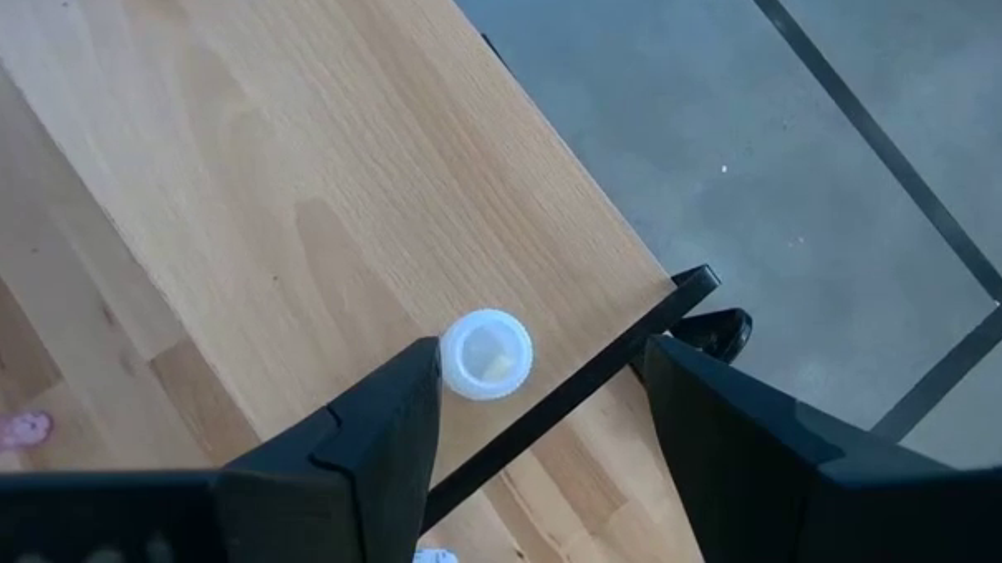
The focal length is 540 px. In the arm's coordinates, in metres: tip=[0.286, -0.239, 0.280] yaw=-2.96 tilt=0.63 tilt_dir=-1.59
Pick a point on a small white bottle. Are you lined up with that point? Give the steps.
Small white bottle: pixel (484, 345)
Going straight down, the gripper lands at: (495, 377)
Gap right in the picture ≈ -0.004 m
Gap up in the picture ≈ 0.011 m
Picture right, in the arm's axes = (cos(yaw), sin(yaw)) = (cos(-2.96), sin(-2.96)) = (-0.984, -0.181)
Picture up, in the arm's axes = (-sin(yaw), cos(yaw)) = (0.181, -0.984)
Move = gap right * picture right + gap up * picture up = -0.004 * (-0.984, -0.181) + 0.011 * (0.181, -0.984) = (0.006, -0.010) m
Target = tip + move = (0.286, -0.239) + (0.006, -0.010) = (0.292, -0.249) m
Distance to move = sqrt(0.006^2 + (-0.010)^2) = 0.012 m
Lined up (within 0.02 m)? 0.012 < 0.02, so yes
